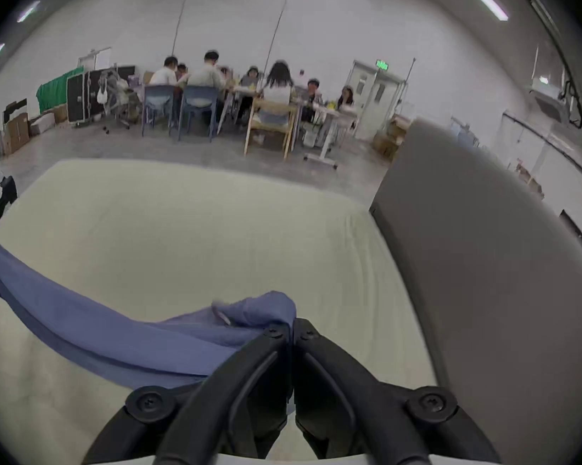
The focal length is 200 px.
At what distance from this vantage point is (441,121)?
472.9cm

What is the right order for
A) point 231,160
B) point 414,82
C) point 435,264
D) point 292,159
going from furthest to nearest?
point 414,82 > point 292,159 > point 231,160 > point 435,264

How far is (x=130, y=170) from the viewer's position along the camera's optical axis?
0.73 m

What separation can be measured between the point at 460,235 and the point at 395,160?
494mm

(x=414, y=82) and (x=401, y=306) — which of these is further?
(x=414, y=82)

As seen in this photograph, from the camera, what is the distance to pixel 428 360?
405 mm

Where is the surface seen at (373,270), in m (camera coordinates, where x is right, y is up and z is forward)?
(0.276, -0.126, 0.628)

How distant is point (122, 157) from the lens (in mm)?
1758

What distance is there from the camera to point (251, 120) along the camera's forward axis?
2249 millimetres

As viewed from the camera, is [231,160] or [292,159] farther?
[292,159]

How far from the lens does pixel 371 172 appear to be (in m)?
3.25

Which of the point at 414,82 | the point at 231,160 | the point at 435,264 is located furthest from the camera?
the point at 414,82

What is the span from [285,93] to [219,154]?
1.06 meters

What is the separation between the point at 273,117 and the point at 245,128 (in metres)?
1.40

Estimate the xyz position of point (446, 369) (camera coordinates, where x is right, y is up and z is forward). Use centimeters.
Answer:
(41.8, -36.2, 34.7)

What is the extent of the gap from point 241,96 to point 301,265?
11.729 feet

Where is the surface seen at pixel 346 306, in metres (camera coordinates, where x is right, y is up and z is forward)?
(0.148, -0.197, 0.500)

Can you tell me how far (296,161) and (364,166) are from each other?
1.53 meters

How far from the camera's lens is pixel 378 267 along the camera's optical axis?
64.6 cm

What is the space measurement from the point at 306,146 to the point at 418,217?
117.78 inches

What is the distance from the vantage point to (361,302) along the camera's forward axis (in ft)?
1.71

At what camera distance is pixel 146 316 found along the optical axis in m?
0.34

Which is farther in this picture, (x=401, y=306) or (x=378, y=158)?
(x=378, y=158)
